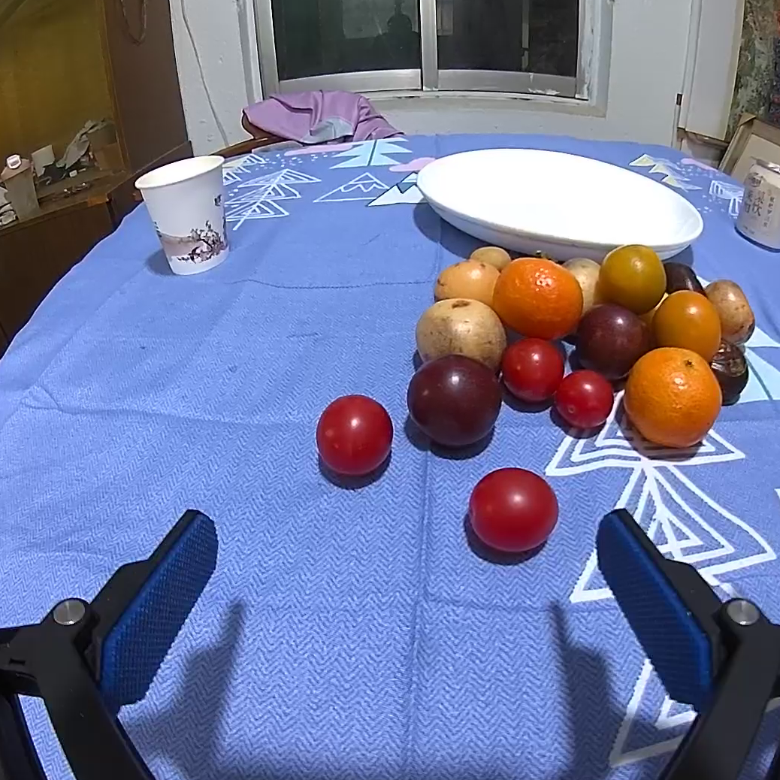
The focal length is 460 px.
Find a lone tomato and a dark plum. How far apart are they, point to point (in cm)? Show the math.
Lone tomato: at (512, 509), depth ≈ 14.8 cm
Dark plum: at (455, 400), depth ≈ 18.2 cm
Gap across the image ≈ 3.9 cm
Depth gap = 18.2 - 14.8 = 3.4 cm
Distance = sqrt(gap across the image^2 + depth gap^2) = sqrt(3.9^2 + 3.4^2) = 5.2 cm
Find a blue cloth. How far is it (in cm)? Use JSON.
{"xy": [188, 373], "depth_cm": 24.0}
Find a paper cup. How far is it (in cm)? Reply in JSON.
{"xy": [185, 215], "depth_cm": 30.3}
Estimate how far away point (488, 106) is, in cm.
126.4
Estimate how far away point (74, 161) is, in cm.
107.9
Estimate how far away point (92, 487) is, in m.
0.180
